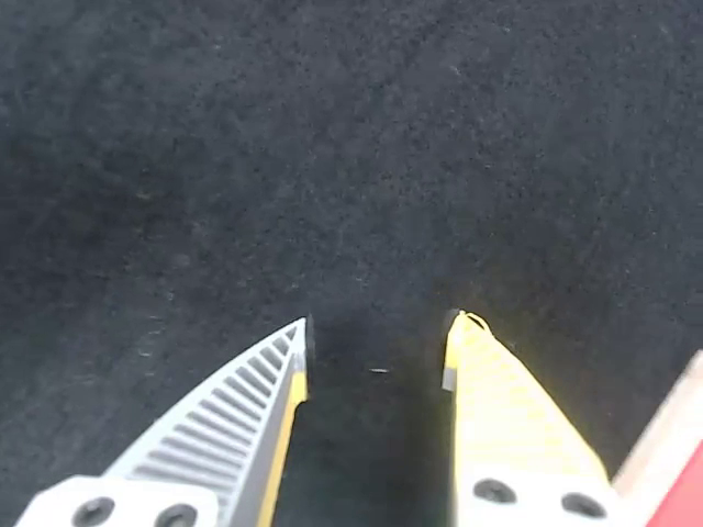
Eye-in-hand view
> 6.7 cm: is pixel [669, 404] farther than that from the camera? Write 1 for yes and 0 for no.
1
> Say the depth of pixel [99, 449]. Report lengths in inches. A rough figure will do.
Its depth is about 5 in.
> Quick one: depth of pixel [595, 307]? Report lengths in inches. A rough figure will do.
Depth: 6 in.
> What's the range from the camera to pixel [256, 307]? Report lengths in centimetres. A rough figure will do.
I'd say 14 cm.
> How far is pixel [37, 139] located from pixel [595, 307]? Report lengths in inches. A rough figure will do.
I'd say 7 in.
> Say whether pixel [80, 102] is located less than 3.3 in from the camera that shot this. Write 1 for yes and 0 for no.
0
